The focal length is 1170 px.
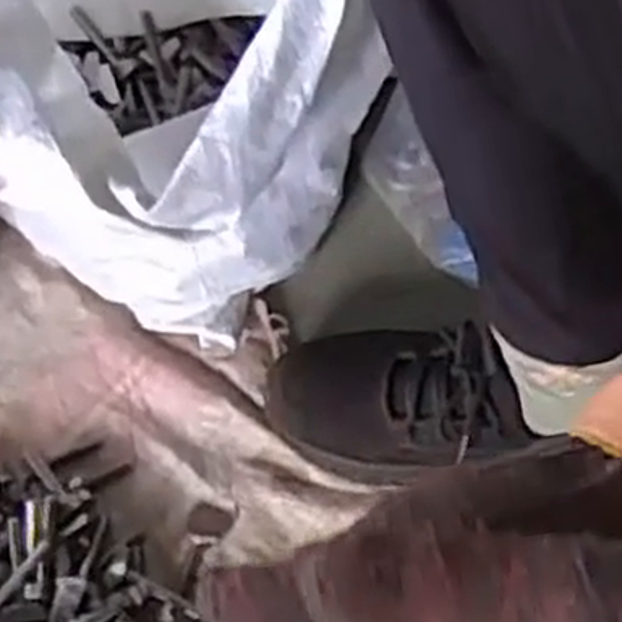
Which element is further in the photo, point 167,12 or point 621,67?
point 167,12

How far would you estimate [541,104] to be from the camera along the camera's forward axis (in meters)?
0.440

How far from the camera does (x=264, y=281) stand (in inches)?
29.08

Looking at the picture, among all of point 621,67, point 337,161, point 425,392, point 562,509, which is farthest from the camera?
point 337,161

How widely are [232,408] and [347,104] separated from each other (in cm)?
19.7

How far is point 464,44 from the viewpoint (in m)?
0.431

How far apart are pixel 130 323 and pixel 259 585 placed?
465mm

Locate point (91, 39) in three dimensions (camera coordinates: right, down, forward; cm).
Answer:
(-14.4, -17.9, 77.7)

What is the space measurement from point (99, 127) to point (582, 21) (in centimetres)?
29.3

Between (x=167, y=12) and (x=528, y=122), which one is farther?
(x=167, y=12)

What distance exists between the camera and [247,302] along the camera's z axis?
2.434ft

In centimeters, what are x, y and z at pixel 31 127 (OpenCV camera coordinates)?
(-13.3, -8.8, 56.7)

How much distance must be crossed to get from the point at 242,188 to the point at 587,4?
208 millimetres

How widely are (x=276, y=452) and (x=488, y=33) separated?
0.350 metres

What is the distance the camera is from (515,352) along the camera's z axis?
60.0 centimetres

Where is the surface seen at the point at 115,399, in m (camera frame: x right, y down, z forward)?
(-0.119, 0.054, 0.732)

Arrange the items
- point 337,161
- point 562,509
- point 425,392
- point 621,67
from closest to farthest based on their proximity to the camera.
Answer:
point 562,509, point 621,67, point 425,392, point 337,161

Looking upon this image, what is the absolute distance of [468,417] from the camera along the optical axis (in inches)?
24.70

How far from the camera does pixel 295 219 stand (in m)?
0.731

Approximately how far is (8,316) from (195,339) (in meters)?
0.125

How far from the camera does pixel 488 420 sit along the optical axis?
628mm

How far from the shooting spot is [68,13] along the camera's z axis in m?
0.774
